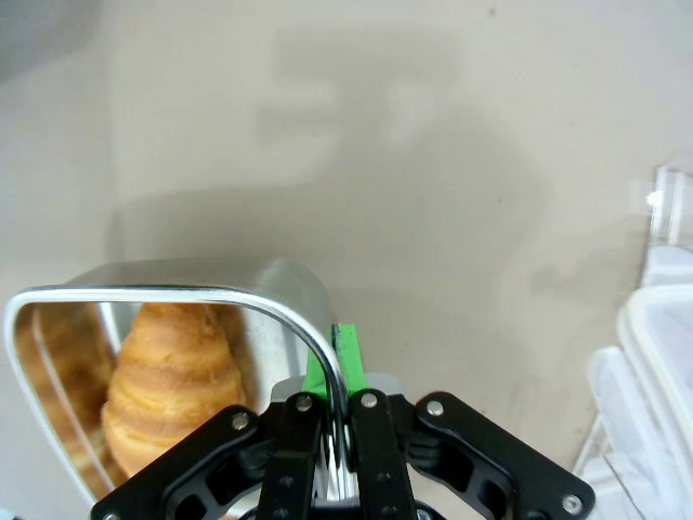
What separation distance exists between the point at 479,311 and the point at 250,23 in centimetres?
17.5

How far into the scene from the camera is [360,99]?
161 mm

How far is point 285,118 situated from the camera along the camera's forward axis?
0.16 meters

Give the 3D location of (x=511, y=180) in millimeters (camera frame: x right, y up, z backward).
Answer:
(74, 40, -168)

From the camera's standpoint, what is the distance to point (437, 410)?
0.10 metres

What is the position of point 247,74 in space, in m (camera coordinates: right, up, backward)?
(-0.047, 0.086, -0.158)

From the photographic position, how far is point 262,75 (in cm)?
15.8

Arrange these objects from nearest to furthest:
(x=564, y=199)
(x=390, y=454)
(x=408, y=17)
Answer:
1. (x=390, y=454)
2. (x=408, y=17)
3. (x=564, y=199)

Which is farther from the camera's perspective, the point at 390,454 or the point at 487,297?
the point at 487,297

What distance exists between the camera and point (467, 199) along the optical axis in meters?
0.17

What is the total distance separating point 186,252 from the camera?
0.18 m

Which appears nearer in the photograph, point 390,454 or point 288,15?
point 390,454

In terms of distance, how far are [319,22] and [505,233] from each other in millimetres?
129

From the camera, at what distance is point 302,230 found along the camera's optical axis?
0.18m

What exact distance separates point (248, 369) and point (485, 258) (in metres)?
0.12

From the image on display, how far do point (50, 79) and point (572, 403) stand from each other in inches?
14.14

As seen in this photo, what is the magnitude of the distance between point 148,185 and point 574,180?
0.21 metres

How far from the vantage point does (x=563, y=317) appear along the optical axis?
0.19m

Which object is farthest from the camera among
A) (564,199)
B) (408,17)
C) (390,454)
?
(564,199)

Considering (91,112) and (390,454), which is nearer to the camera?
(390,454)

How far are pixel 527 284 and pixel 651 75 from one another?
13.8 cm

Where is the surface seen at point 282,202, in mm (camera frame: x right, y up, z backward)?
(-31, 29, -174)

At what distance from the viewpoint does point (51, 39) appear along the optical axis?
0.490 feet
